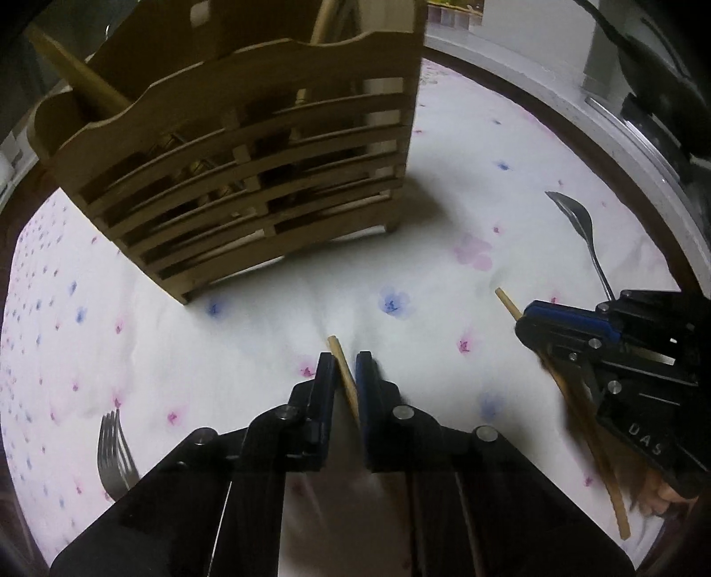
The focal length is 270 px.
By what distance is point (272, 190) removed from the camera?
10.9 centimetres

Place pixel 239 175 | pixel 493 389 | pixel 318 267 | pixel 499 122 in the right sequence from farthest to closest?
pixel 499 122 > pixel 318 267 > pixel 493 389 > pixel 239 175

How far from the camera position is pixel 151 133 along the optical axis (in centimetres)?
6.3

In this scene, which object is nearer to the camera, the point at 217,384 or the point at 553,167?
the point at 217,384

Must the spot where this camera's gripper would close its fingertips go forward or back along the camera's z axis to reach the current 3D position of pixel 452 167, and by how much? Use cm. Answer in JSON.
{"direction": "forward", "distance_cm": 6.2}

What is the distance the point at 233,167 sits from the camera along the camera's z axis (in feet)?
0.299

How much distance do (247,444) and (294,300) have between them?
0.088 meters

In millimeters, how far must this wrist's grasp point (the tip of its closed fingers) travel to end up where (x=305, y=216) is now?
75

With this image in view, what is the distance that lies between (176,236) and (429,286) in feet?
0.428

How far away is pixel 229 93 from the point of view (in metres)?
0.065

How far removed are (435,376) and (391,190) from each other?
9.8 centimetres

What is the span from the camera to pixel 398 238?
161 millimetres

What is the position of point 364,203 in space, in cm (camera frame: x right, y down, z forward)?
(1.2, -4.7, 14.0)

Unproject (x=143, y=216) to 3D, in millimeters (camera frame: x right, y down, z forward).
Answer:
(-82, -31, 88)

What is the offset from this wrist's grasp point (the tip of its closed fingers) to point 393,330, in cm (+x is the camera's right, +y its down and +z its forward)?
(2.6, -1.5, 0.4)

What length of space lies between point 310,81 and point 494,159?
202 millimetres

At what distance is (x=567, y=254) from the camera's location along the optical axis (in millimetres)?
152

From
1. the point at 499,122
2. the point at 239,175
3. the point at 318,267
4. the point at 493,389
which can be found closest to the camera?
the point at 239,175

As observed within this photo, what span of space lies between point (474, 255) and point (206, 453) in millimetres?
166

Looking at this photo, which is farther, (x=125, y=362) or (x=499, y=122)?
(x=499, y=122)

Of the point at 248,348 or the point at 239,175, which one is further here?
the point at 248,348

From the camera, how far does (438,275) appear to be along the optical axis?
0.148 m

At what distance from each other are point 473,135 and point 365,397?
0.859 feet

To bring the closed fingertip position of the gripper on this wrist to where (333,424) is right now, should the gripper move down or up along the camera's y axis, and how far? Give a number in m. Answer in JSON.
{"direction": "down", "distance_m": 0.025}

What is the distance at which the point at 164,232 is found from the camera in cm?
10.1

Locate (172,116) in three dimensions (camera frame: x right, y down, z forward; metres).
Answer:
(-0.054, -0.056, 0.062)

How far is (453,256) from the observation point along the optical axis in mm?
154
